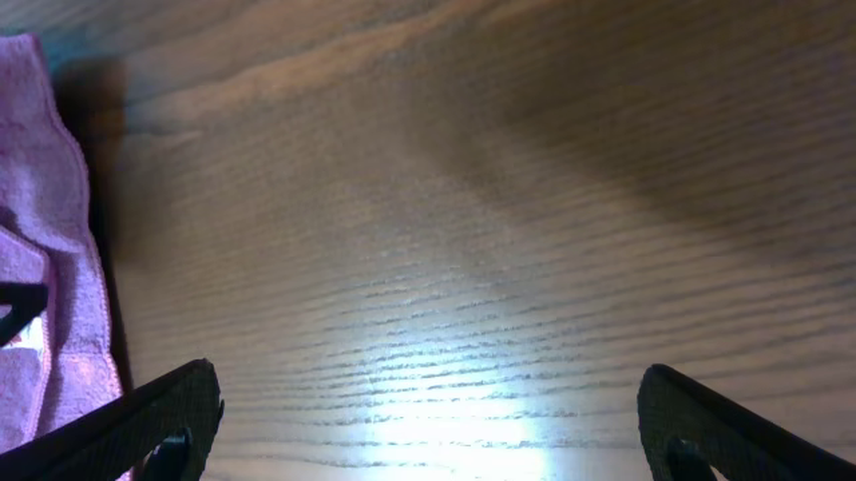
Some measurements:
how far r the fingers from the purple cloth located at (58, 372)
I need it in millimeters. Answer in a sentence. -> The gap between the jaw tips and the purple cloth located at (58, 372) is about 259 mm.
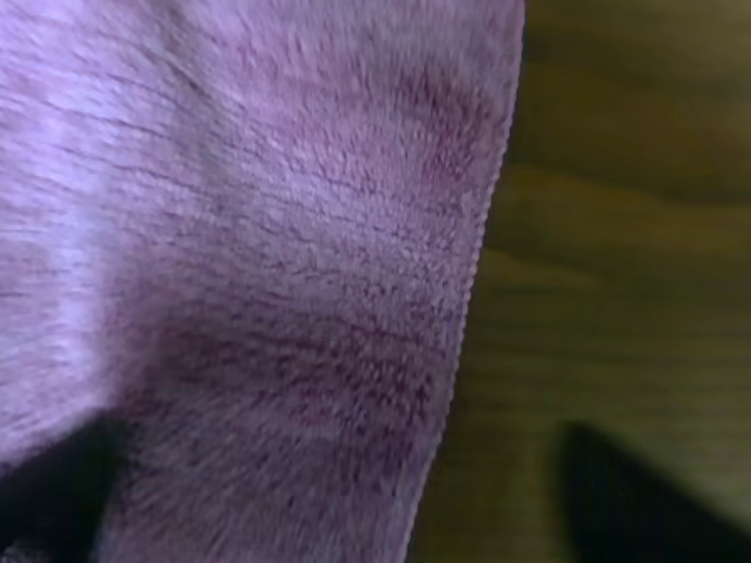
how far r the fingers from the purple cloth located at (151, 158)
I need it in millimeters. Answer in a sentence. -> The gap between the jaw tips and the purple cloth located at (151, 158) is about 68 mm.
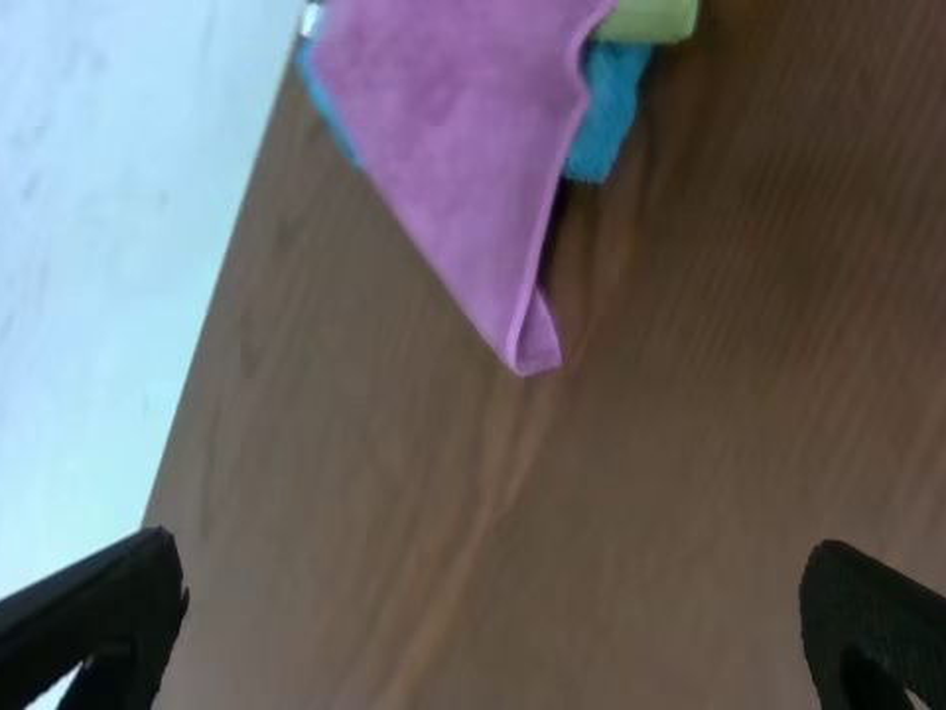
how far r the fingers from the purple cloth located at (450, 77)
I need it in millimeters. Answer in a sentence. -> The gap between the jaw tips and the purple cloth located at (450, 77) is about 263 mm.
